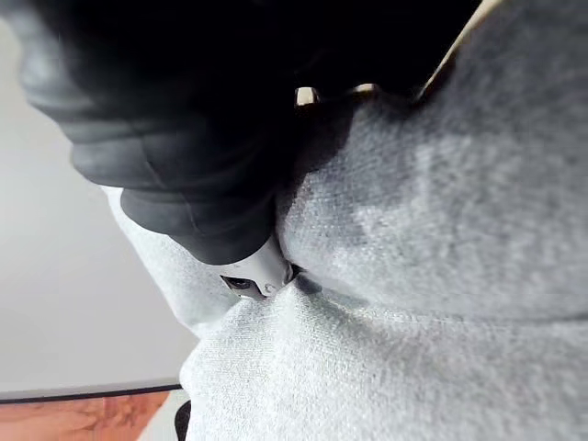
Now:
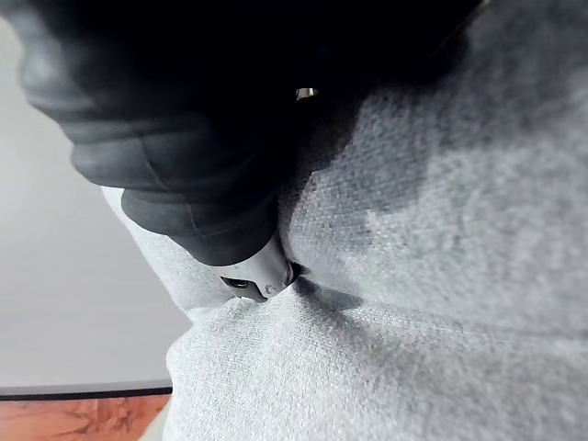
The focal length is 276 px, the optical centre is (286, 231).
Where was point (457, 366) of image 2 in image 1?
moved
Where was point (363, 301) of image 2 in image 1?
moved
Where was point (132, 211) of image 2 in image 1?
on the gripper
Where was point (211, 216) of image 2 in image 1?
on the gripper
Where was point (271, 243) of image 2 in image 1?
on the gripper
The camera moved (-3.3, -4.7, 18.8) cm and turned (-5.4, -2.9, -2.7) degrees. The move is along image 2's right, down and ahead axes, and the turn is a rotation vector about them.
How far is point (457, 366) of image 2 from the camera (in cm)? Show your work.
Same point in image 1: it moved, so can't triangulate
Depth by eye ≈ 6.7 cm
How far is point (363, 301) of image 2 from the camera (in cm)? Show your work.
Same point in image 1: it moved, so can't triangulate
Depth by eye ≈ 8.0 cm
